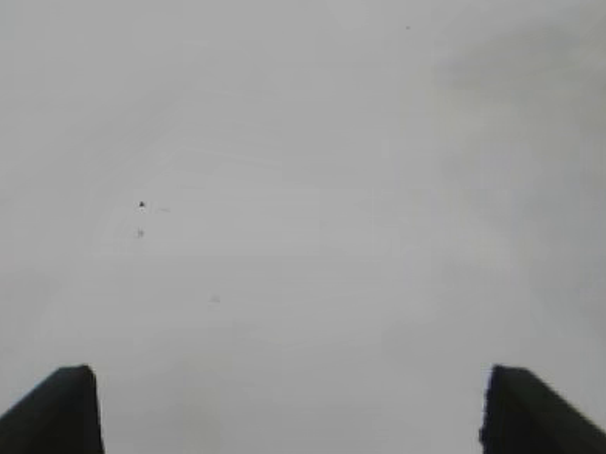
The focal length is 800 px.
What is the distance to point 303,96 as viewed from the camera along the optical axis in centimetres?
48.3

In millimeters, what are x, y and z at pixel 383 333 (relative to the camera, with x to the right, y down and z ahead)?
(39, 52, 388)

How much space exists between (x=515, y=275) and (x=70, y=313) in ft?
0.736

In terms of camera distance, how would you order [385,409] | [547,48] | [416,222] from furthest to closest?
[547,48] → [416,222] → [385,409]

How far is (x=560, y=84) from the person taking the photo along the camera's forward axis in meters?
0.484

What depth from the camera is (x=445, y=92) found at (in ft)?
1.585

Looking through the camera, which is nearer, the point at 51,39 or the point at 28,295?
the point at 28,295

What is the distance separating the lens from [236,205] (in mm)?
437

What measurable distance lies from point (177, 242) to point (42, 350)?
3.43 inches

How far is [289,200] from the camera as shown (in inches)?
17.21

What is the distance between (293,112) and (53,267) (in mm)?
165

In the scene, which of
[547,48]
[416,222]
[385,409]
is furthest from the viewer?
[547,48]

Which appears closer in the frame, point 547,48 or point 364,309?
point 364,309

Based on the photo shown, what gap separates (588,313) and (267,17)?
276mm

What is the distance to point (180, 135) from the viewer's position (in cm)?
46.8

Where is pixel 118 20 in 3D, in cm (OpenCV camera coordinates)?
(-12.1, -13.5, 52.9)

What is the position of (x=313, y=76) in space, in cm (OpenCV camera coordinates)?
(0.7, -9.2, 49.4)

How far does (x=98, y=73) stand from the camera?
50.0 centimetres

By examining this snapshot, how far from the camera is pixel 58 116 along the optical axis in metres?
0.479

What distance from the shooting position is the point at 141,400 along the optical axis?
1.215ft

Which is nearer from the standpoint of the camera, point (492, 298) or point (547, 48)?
point (492, 298)

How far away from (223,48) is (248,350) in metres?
0.215

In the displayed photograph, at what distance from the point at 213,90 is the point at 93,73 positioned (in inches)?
3.04
